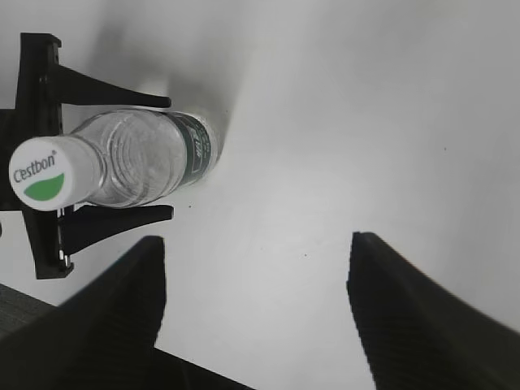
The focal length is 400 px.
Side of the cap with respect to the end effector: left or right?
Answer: left
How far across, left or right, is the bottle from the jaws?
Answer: left: 6.6 centimeters
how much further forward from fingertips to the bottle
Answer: 9.7 centimeters
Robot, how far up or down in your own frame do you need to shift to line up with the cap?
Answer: up: 0.7 centimeters
